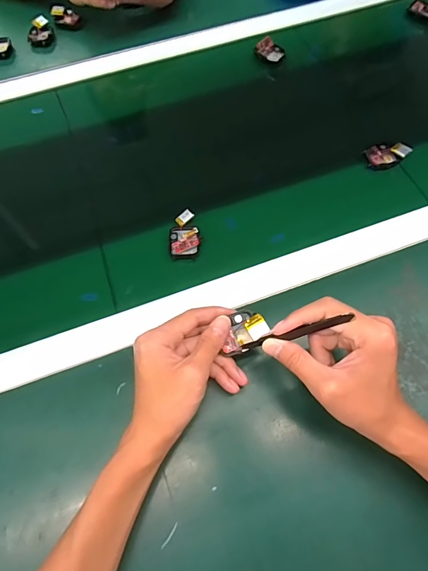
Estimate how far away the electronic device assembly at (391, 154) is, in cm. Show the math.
Edge pixels: (365, 158), (413, 150)
Real span across the line of sight ≈ 6.6 cm
Span in pixels = √((413 - 365)² + (158 - 150)²) = 49 px
Focal length ≈ 370 px
Depth = focal length · real span / span in pixels = 370 · 6.6 / 49 = 49.8 cm
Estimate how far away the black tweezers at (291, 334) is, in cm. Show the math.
Edge pixels: (242, 348), (354, 316)
Real span across the line of sight ≈ 10.0 cm
Span in pixels = √((354 - 242)² + (348 - 316)²) = 116 px
Depth = focal length · real span / span in pixels = 370 · 10.0 / 116 = 31.9 cm
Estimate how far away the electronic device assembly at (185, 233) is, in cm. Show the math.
Edge pixels: (185, 209), (185, 258)
Real span across the line of sight ≈ 5.9 cm
Span in pixels = 258 - 209 = 49 px
Depth = focal length · real span / span in pixels = 370 · 5.9 / 49 = 44.6 cm
